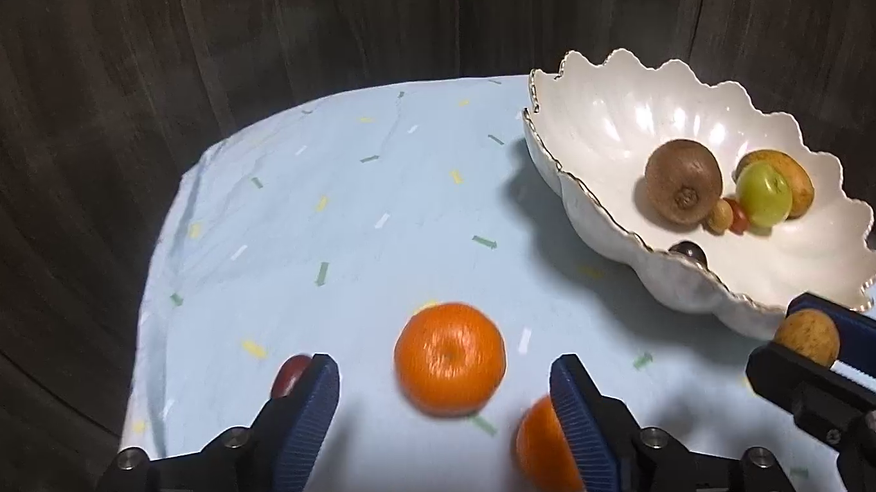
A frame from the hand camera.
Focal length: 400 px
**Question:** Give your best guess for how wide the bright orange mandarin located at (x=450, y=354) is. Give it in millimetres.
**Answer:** 46 millimetres

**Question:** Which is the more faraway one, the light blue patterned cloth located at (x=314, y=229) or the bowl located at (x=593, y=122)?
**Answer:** the bowl

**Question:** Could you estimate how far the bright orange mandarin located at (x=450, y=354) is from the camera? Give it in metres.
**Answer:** 0.152 metres

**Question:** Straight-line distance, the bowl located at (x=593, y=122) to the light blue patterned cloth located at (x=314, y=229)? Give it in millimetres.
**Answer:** 231 millimetres

